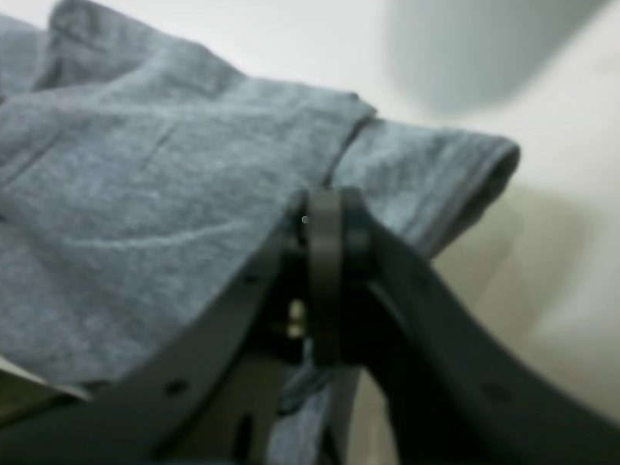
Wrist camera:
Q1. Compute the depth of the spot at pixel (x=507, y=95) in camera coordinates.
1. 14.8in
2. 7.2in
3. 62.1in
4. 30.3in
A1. 2

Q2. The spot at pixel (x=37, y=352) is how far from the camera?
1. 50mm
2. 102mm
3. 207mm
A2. 3

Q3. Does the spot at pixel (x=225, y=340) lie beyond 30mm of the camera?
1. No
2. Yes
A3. 2

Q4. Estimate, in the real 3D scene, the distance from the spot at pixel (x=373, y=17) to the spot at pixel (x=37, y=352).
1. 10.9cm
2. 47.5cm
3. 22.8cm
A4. 3

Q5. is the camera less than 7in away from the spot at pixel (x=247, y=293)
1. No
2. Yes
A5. 2

